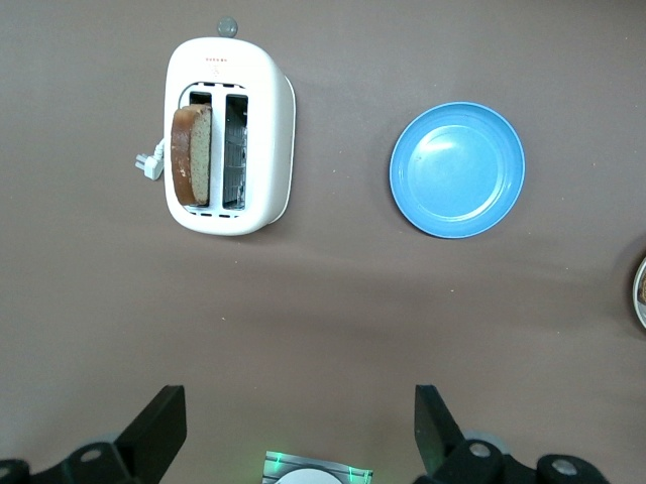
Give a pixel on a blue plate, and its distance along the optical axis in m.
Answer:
(457, 168), 0.587 m

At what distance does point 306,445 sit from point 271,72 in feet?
2.00

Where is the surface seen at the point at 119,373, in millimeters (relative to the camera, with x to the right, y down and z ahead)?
(-364, 224, 682)

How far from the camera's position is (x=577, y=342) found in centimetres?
63.8

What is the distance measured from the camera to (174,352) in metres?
0.67

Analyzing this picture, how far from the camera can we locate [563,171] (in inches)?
23.22

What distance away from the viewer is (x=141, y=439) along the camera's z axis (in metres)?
0.12

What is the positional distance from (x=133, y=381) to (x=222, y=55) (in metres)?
0.56

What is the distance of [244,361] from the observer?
668 mm

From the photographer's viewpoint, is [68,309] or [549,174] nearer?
[549,174]

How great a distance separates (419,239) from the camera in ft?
2.02

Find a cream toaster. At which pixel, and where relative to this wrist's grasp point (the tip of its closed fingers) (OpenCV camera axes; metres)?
[264,141], offset (-0.059, -0.180, 0.277)

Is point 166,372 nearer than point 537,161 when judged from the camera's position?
No

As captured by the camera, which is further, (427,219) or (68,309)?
(68,309)

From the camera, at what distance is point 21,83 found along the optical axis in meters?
0.60

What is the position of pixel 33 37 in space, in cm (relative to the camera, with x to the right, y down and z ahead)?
(-43.9, -31.3, 58.3)

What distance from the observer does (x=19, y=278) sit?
0.66 m

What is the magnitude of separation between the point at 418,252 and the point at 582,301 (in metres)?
0.28

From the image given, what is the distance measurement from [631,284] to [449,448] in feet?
2.22
